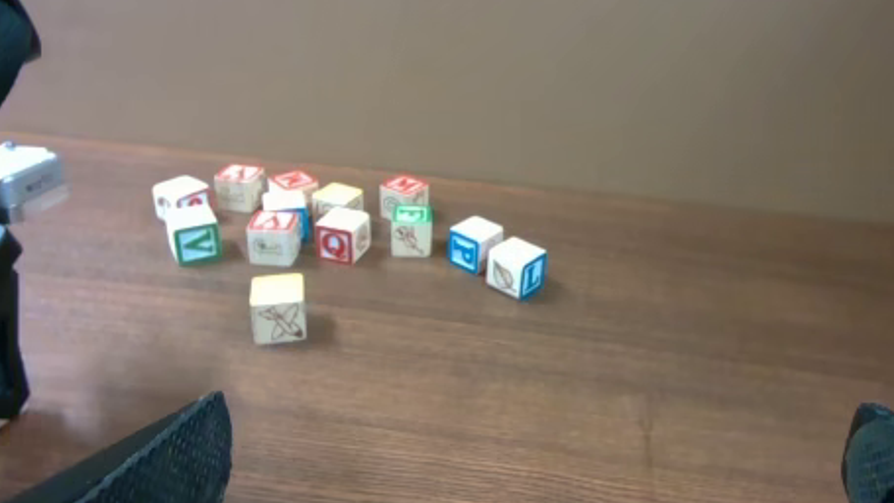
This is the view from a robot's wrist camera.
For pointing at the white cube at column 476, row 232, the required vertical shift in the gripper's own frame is down.
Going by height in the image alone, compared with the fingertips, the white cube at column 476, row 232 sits higher.
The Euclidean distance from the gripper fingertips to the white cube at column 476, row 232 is 15in.
